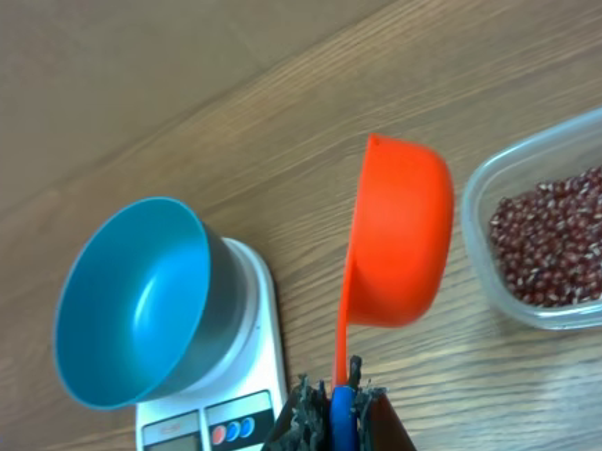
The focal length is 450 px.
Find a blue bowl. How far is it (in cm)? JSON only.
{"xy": [150, 311], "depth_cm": 42.1}
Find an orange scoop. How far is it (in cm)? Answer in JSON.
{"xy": [402, 226], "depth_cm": 12.1}
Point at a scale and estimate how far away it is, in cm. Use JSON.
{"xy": [205, 426], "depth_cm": 37.3}
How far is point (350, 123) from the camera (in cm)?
44.9
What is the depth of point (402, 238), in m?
0.120
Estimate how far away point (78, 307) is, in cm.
38.9
